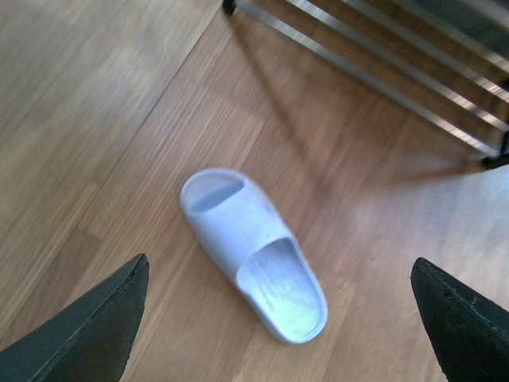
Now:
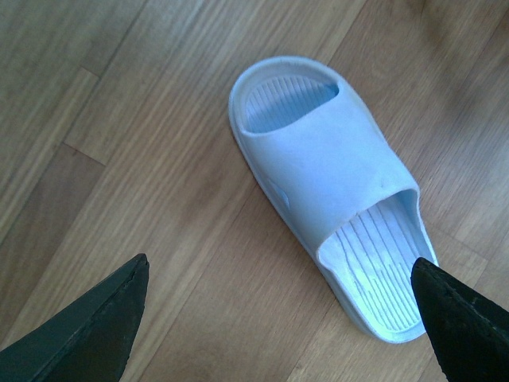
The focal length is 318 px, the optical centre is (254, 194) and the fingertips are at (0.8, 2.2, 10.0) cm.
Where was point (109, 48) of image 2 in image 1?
[108, 169]
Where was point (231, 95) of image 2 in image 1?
[181, 192]
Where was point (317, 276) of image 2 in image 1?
[245, 304]
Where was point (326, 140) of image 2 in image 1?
[235, 214]
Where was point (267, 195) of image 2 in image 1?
[206, 252]
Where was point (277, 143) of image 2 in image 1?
[207, 218]
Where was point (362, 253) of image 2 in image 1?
[271, 283]
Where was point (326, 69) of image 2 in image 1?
[237, 174]
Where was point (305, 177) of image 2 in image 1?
[224, 235]
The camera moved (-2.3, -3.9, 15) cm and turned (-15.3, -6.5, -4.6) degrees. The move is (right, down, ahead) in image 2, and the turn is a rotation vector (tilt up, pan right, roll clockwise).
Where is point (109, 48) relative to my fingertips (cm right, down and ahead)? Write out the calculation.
In image 1: (108, 169)
Lens distortion: small
Corrected for the turn = (108, 169) rotated by (15.3, 6.5, 4.6) degrees = (148, 72)
Disparity in x = 148 - 109 = 39 px
Pixels from centre = 148 - 254 = -106 px
Depth = (focal length × move right - pixels from centre × move ahead) / disparity = (318 × (-2.3) - (-106) × 15) / 39 = (-731.4 - (-1590)) / 39 = 858.6 / 39 = 22.0 cm
Right of the camera ≈ -10.2 cm
Down from the camera ≈ -10.2 cm
Offset = (right, down, depth) - fingertips = (-10.2, -10.2, 22.0) - (0.8, 2.2, 10.0) = (-11.0, -12.4, 12.0) cm
Would the fingertips close on that exact spot? no
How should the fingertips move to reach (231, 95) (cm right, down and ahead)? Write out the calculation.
In image 1: (181, 192)
Lens distortion: small, but the point shifts too little to triangulate reliably
Estimated depth ≈ 22.2 cm
Right of the camera = (x - centre x) × depth / focal length = (231 - 254) × 22.2 / 318 = -1.6 cm
Down from the camera = (y - centre y) × depth / focal length = (95 - 194) × 22.2 / 318 = -6.9 cm
Offset = (right, down, depth) - fingertips = (-1.6, -6.9, 22.2) - (0.8, 2.2, 10.0) = (-2.4, -9.1, 12.2) cm
Would the fingertips close on that exact spot? no
